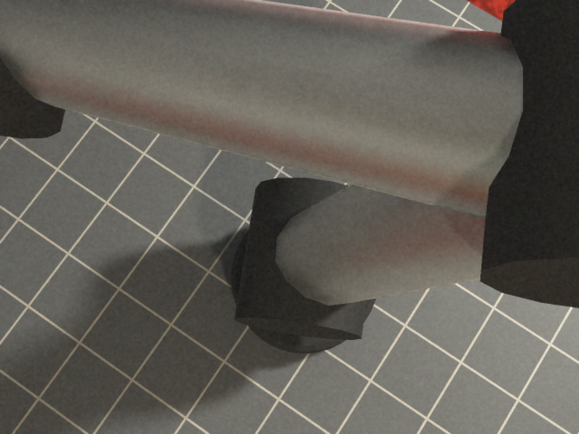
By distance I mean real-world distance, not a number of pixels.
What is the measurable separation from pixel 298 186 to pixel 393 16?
270 millimetres

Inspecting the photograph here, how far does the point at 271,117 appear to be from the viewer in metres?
0.31

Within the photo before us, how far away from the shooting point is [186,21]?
0.33 m

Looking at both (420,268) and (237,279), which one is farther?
(237,279)

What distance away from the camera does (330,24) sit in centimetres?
30.6

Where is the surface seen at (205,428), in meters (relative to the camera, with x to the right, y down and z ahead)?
(-0.069, 0.175, 0.623)

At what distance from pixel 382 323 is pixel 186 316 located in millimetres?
168

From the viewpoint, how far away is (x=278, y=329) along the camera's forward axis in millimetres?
571

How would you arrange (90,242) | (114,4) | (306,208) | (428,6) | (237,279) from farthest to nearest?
1. (428,6)
2. (90,242)
3. (237,279)
4. (306,208)
5. (114,4)

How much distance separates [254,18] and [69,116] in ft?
1.36

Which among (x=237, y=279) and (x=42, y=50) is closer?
(x=42, y=50)

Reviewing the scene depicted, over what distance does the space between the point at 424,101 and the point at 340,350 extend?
15.66 inches

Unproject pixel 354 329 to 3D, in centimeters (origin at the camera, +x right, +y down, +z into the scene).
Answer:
(4.5, 7.8, 52.4)

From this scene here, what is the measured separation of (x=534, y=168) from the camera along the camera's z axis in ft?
0.81

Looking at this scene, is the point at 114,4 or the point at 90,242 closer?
the point at 114,4

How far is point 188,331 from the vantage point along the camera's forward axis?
25.31 inches

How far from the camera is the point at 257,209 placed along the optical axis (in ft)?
1.80

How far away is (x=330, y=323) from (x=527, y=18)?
0.29 m

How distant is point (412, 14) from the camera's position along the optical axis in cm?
71.8

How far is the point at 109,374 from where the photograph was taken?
633 millimetres

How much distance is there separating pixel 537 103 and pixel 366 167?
0.07m

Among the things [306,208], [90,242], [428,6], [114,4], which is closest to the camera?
[114,4]

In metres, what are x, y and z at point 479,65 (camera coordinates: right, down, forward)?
(0.068, -0.054, 0.269)
